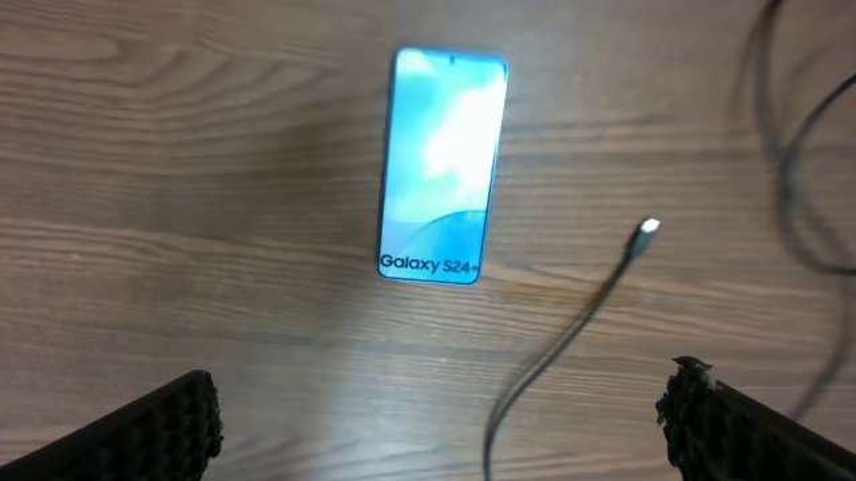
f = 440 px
width (the phone at 447,86): 7cm
the phone at 447,86 length: 16cm
